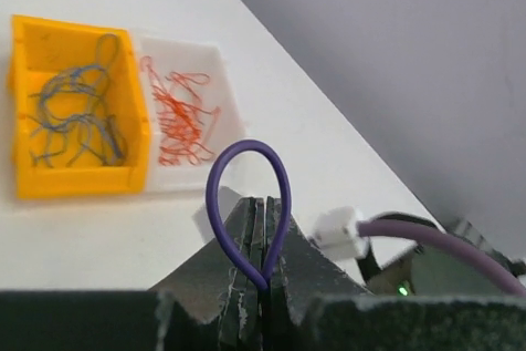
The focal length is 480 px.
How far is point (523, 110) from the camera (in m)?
0.676
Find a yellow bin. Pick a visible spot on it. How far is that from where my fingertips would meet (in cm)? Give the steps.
Where the fingertips would meet: at (265, 209), depth ≈ 14.9 cm
Yellow bin: at (54, 44), depth ≈ 51.1 cm
Forward = object depth - fingertip depth = 51.1 - 14.9 = 36.2 cm
Right of the fingertips ≈ -23.0 cm
Down from the fingertips ≈ -13.1 cm
Straight-line distance = √(forward² + right² + down²) = √(36.2² + (-23.0)² + (-13.1)²) = 44.8 cm
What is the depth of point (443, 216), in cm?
81.4
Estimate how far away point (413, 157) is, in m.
0.807
